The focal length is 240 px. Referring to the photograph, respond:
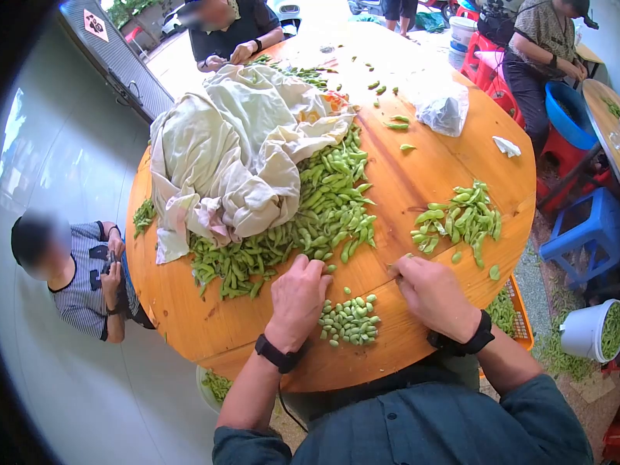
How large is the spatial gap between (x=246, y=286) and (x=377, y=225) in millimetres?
258

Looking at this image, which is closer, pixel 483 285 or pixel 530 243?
pixel 483 285

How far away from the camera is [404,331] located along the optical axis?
1.073ft

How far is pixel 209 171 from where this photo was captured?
40.1cm

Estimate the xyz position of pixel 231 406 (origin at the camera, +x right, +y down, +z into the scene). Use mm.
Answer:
(-123, 246, 261)

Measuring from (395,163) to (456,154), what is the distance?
133 millimetres

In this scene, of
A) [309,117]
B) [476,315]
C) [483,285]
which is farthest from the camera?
[309,117]

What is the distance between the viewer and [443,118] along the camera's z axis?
370mm

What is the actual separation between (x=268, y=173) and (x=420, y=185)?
0.873ft

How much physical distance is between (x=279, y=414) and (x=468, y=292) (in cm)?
114.3

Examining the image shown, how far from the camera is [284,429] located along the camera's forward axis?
935 millimetres

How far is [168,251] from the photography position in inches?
20.14

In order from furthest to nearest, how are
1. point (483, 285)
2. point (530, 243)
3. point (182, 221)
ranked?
point (530, 243) → point (182, 221) → point (483, 285)

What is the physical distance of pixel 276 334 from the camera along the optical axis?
11.63 inches

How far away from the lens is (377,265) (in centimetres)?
37.3

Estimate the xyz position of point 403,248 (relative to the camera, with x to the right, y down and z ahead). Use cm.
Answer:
(15.1, 2.6, 36.6)

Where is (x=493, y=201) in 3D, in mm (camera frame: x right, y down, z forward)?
(332, -58, 338)

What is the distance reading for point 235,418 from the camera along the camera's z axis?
9.82 inches

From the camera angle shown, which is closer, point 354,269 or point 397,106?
point 354,269

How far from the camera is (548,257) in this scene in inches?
32.36

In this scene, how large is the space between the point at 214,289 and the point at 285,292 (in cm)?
21.0

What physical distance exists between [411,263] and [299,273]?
149mm
